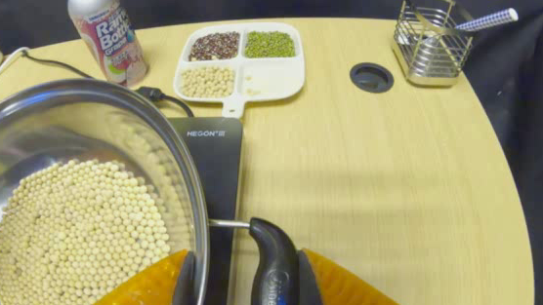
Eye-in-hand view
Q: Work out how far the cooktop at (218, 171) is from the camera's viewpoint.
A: 0.244 metres.
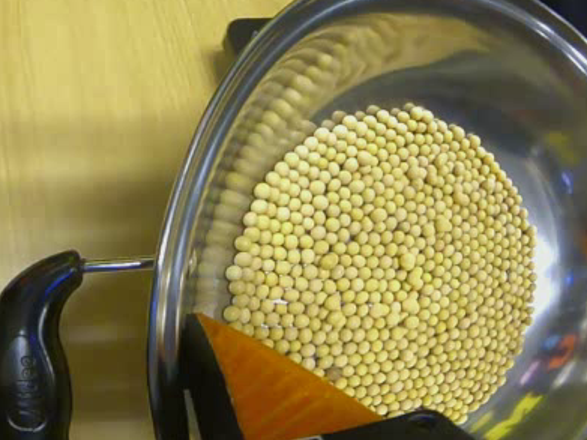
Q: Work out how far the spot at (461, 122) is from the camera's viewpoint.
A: 0.227 metres.
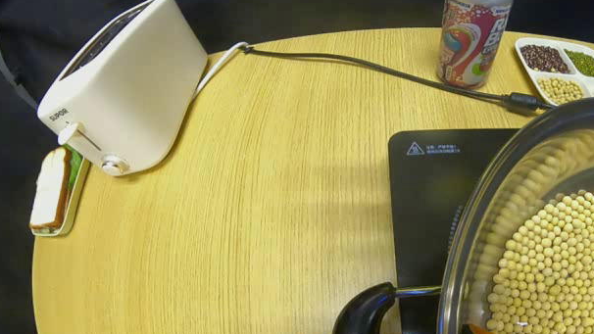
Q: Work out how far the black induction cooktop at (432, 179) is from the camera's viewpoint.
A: 0.195 metres.
